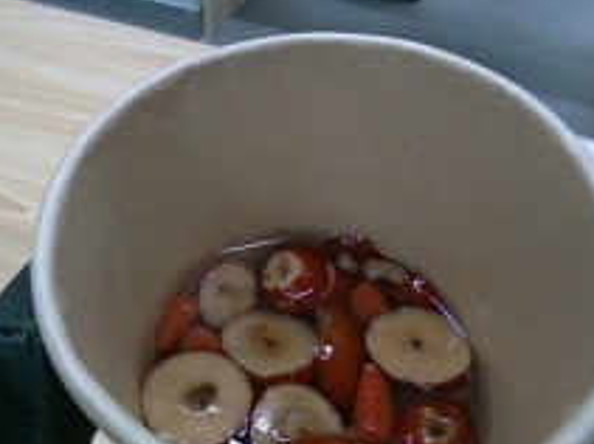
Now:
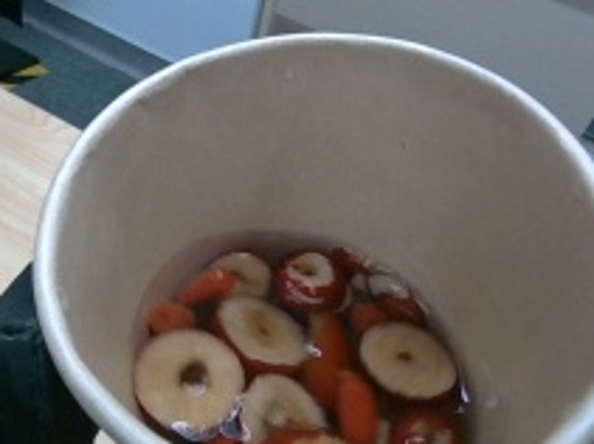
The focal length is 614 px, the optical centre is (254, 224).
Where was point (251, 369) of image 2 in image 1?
moved
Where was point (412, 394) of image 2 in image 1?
moved
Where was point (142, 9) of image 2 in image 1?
out of view
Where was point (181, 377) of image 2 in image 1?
moved
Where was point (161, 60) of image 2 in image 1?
out of view
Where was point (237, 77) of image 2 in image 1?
moved
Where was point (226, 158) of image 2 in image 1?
moved
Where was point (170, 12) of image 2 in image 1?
out of view
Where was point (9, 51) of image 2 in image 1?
out of view
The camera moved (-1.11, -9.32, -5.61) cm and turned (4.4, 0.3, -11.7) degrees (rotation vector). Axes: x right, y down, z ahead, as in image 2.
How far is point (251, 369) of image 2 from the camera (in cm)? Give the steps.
Same point in image 1: it moved, so can't triangulate
Estimated depth ~ 9.8 cm
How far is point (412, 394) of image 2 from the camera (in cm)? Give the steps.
Same point in image 1: it moved, so can't triangulate
Estimated depth ~ 9.9 cm
